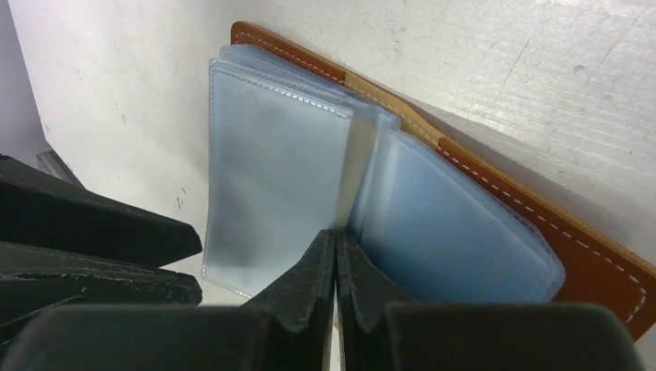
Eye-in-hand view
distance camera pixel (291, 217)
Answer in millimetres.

149

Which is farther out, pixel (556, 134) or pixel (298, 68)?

pixel (298, 68)

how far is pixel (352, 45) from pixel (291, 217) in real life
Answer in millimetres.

65

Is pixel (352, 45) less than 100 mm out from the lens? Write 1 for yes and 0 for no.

0

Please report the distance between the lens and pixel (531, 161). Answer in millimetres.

96

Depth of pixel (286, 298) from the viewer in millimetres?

83

